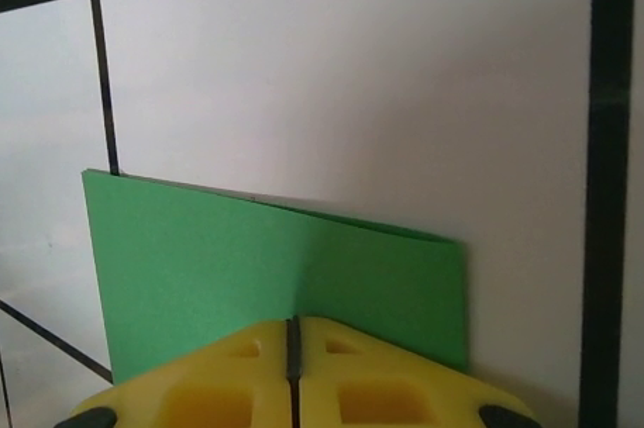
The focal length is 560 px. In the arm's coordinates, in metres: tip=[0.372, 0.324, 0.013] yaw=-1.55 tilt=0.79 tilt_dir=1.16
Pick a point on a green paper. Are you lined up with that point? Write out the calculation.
Green paper: pixel (197, 265)
Spot straight below the gripper: (305, 343)
Error right in the picture ≈ -0.027 m
Error up in the picture ≈ 0.008 m
Picture right, in the arm's axes = (cos(yaw), sin(yaw)) = (cos(-1.55), sin(-1.55)) = (0.021, -1.000)
Picture up, in the arm's axes = (-sin(yaw), cos(yaw)) = (1.000, 0.021)
Move = error right × picture right + error up × picture up = -0.027 × (0.021, -1.000) + 0.008 × (1.000, 0.021) = (0.007, 0.027) m
New position = tip + move = (0.372, 0.324) + (0.007, 0.027) = (0.379, 0.351) m
Distance to move = √(0.007² + 0.027²) = 0.028 m
Lined up (within 0.02 m)? 0.028 ≥ 0.02, so no
